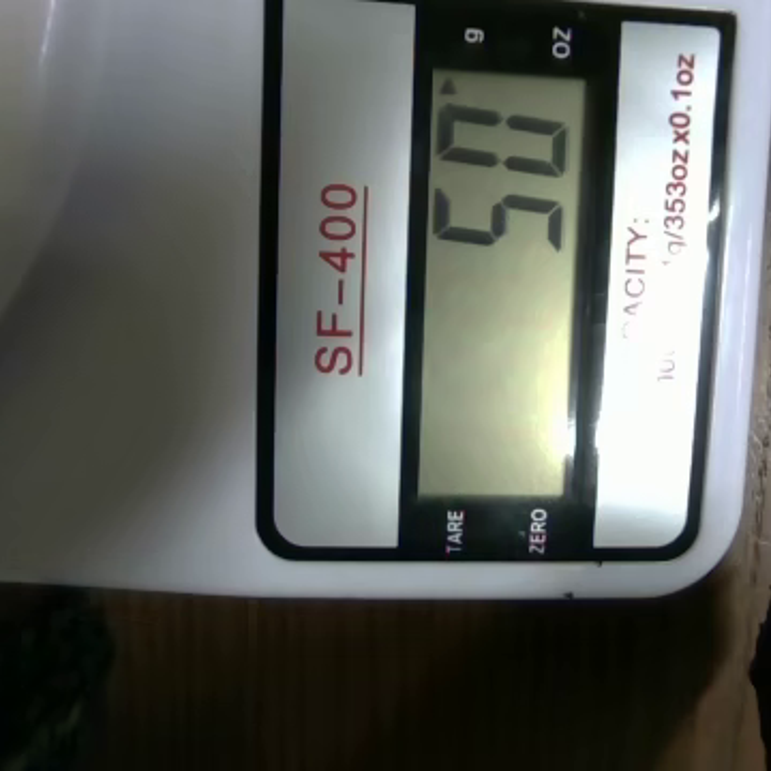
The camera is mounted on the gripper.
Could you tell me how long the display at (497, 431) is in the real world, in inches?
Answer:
Probably 2.1 inches.
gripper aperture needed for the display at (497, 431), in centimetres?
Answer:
Somewhere near 1.9 centimetres.
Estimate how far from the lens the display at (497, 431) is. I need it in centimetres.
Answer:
8.9 centimetres from the camera.
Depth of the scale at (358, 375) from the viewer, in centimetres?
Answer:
I'd say 8.7 centimetres.
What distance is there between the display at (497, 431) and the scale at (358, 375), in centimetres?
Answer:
That's roughly 1.9 centimetres.
